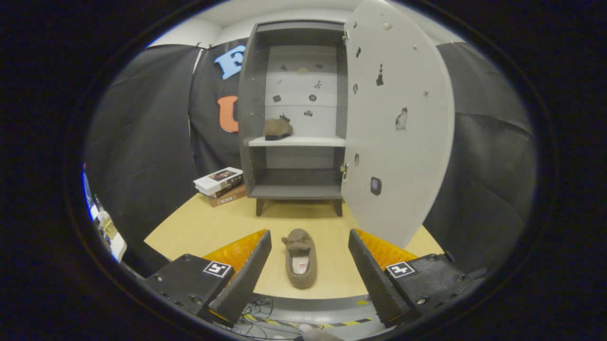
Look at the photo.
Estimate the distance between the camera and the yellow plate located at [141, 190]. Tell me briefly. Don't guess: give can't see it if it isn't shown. can't see it
